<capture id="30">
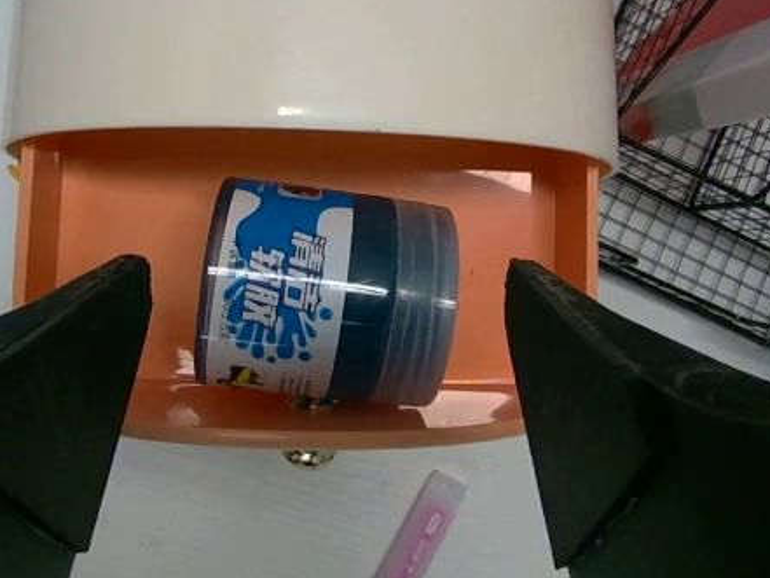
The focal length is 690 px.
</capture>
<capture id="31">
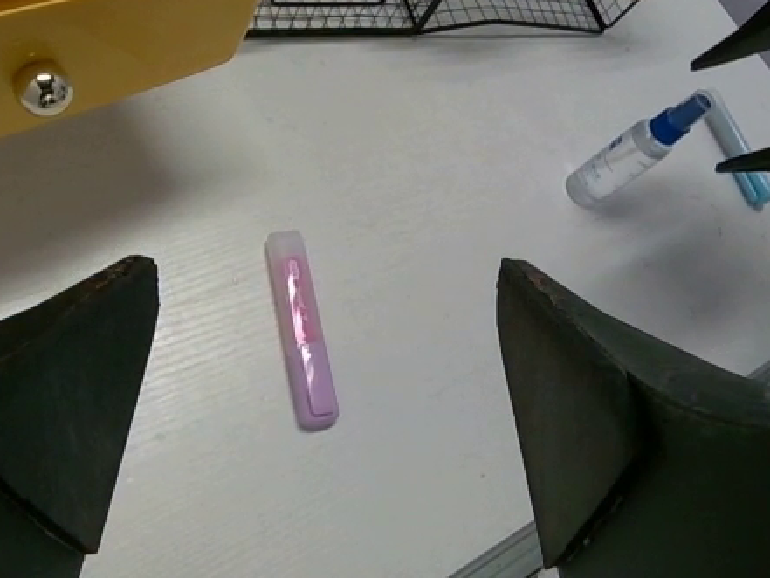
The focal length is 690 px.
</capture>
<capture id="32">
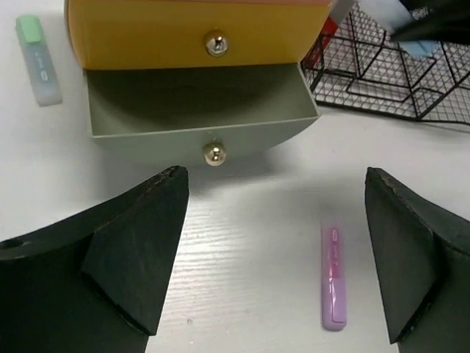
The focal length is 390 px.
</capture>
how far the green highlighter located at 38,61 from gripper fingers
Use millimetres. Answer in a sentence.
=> Right now, the green highlighter located at 38,61 is 394 mm from the gripper tips.
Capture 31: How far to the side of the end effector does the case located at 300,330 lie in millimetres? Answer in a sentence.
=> The lateral move that lines the hand up with the case located at 300,330 is 23 mm to the left.
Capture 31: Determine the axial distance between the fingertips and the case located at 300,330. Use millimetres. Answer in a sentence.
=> Projected onto the approach axis, the distance from the fingertips to the case located at 300,330 comes to 113 mm.
